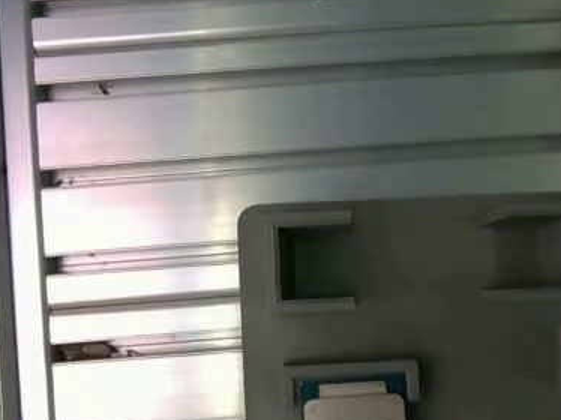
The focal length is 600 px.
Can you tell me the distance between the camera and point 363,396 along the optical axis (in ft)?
0.794

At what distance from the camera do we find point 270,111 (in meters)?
0.278

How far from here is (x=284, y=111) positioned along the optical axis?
0.278 meters

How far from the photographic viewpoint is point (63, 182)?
282mm

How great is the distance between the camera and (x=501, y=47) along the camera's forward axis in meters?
0.278

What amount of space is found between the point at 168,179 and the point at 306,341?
9.7cm

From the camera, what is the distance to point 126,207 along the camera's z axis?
0.276 metres

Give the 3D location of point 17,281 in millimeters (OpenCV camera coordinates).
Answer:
(-119, 33, 275)

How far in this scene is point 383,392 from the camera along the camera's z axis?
0.797 ft

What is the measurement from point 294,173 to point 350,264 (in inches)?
1.93

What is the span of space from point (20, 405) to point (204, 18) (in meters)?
0.196

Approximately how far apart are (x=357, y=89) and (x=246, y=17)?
62 millimetres

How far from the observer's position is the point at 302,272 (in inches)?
10.39

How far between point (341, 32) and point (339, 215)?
0.102 m

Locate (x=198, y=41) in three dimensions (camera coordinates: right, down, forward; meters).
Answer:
(-0.037, -0.078, 0.285)

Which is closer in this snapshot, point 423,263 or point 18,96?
point 423,263

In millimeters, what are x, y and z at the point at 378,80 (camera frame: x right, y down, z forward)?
(46, -60, 278)

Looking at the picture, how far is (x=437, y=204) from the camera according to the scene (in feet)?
0.867

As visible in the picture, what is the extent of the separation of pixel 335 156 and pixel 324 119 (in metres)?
0.018

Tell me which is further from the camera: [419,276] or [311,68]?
[311,68]
